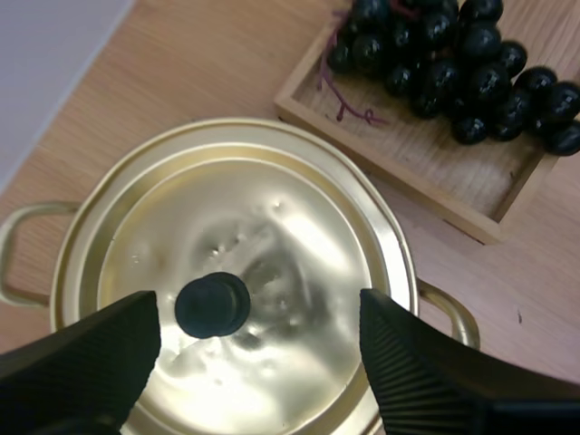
Q: Identify the one closer to the camera: the lid knob at (212, 304) or the spot at pixel (103, 336).
A: the spot at pixel (103, 336)
Q: How far from the camera would you say the spot at pixel (2, 198) is (centimetres)?
A: 26.1 cm
Q: Which one is more in the foreground, the spot at pixel (431, 75) or the spot at pixel (537, 294)?
A: the spot at pixel (431, 75)
Q: Check whether the distance from the camera to the spot at pixel (71, 270) is below 40 cm. Reply YES or NO.
A: YES
Q: Need depth of the spot at pixel (149, 246) from the camera. In centimetres, please.
A: 17.1 cm
